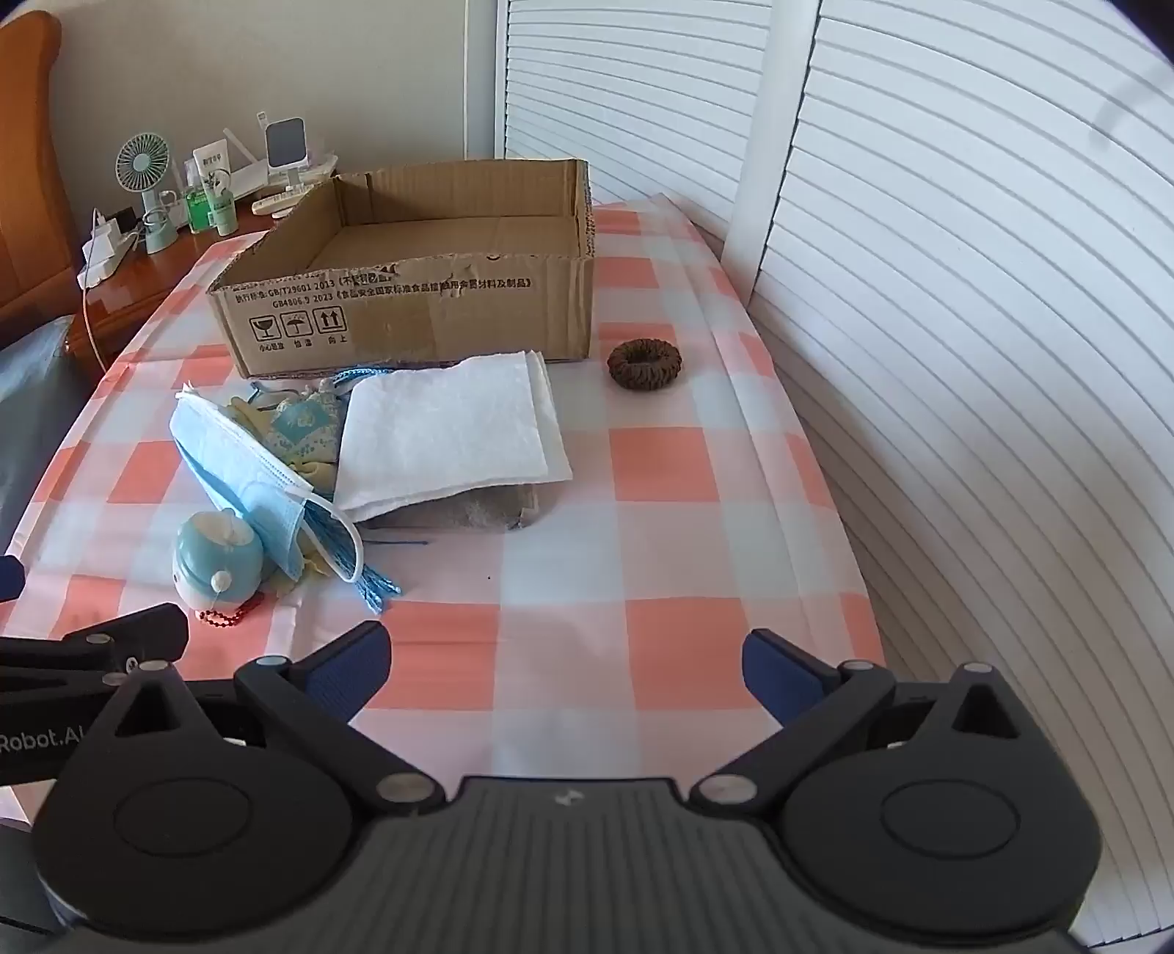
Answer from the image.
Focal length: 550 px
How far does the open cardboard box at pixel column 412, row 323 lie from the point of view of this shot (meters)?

0.317 meters

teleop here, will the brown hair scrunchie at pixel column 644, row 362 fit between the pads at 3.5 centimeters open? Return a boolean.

False

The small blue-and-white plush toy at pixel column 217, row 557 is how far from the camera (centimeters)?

20.4 centimeters

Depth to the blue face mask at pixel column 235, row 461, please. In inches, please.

10.0 inches

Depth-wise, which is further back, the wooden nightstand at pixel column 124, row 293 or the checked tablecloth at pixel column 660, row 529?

The wooden nightstand

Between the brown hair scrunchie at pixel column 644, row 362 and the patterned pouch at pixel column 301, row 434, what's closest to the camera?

The patterned pouch

